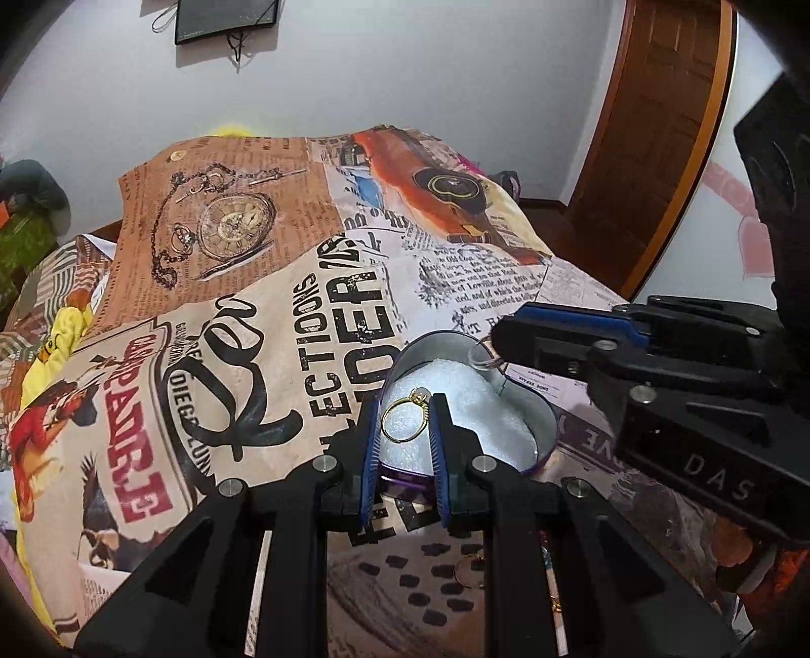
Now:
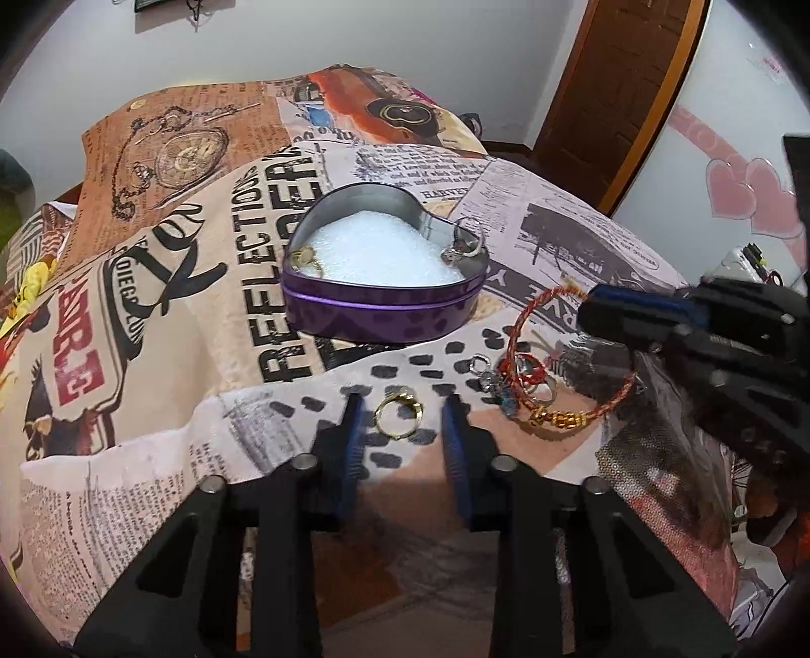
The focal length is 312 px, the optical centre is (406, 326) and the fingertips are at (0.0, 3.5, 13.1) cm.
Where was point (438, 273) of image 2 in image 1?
[517, 442]
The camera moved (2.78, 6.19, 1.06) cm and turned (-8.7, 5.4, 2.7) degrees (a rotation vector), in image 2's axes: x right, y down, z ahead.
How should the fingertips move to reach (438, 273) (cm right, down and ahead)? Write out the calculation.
In image 1: (517, 442)
Lens distortion: too large to triangulate
Depth ≈ 14.9 cm
Right of the camera = (x − centre x) × depth ÷ focal length = (438 − 406) × 14.9 ÷ 312 = 1.5 cm
Down from the camera = (y − centre y) × depth ÷ focal length = (273 − 326) × 14.9 ÷ 312 = -2.5 cm
Offset = (right, down, depth) − fingertips = (1.5, -2.5, 14.9) − (0.0, 3.5, 13.1) = (1.5, -6.0, 1.8) cm
Is that point where the fingertips would close? no
